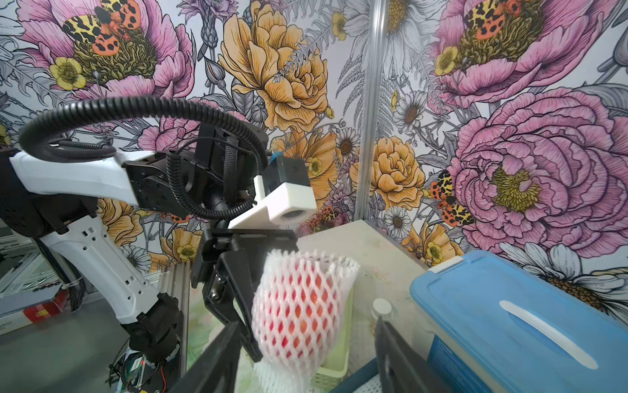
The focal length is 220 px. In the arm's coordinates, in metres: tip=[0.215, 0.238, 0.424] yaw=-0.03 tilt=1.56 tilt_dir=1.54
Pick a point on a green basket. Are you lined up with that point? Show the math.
Green basket: at (328, 378)
Spot straight below the gripper: below the picture
Gap right in the picture ≈ 0.025 m
Gap up in the picture ≈ 0.157 m
Picture right, in the arm's axes = (cos(yaw), sin(yaw)) = (cos(-0.03), sin(-0.03)) = (1.000, -0.030)
Picture up, in the arm's axes = (-sin(yaw), cos(yaw)) = (0.030, 1.000)
Move = gap right × picture right + gap up × picture up = 0.025 × (1.000, -0.030) + 0.157 × (0.030, 1.000) = (0.030, 0.156) m
Goal = tip + move = (0.215, 0.238) + (0.030, 0.156) = (0.245, 0.394) m
Length of the move = √(0.030² + 0.156²) = 0.159 m
Lined up (within 0.02 m)? 0.159 ≥ 0.02, so no
